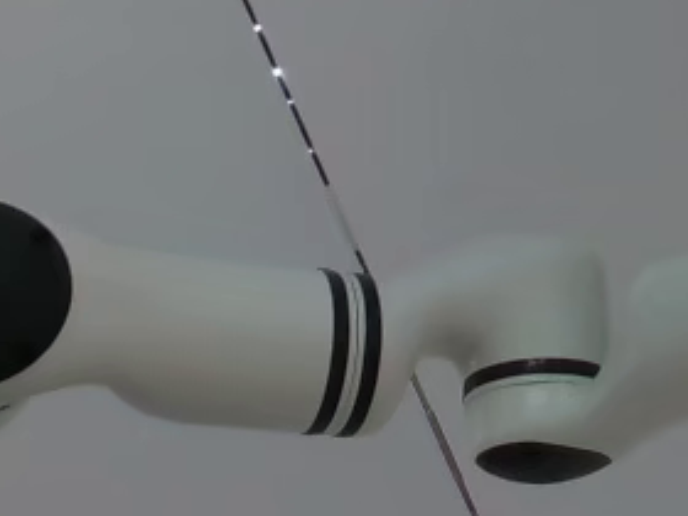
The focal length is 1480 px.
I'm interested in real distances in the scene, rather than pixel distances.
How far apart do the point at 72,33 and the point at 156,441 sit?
0.826 feet

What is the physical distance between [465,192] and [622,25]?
0.15m

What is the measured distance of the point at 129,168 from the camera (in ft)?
2.98

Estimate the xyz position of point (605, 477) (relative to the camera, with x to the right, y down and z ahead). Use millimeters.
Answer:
(161, 134, 920)

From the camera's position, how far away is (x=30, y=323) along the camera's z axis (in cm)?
52.1

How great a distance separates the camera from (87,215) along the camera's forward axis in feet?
2.97

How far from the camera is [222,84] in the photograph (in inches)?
35.89

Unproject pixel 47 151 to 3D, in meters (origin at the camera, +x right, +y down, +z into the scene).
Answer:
(-0.177, -0.065, 0.906)

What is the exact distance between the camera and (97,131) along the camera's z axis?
90.8 cm

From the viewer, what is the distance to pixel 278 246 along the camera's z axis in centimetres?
91.0

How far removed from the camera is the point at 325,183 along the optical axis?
914 millimetres

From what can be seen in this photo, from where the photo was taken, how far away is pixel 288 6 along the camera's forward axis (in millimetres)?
917

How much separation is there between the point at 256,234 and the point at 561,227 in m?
0.19

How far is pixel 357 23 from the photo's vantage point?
0.92 m

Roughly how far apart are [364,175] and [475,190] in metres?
0.07

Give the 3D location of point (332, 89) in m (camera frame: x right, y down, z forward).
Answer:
(-0.007, -0.104, 0.917)

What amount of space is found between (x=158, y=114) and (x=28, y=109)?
0.08m

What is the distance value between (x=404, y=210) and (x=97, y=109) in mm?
196
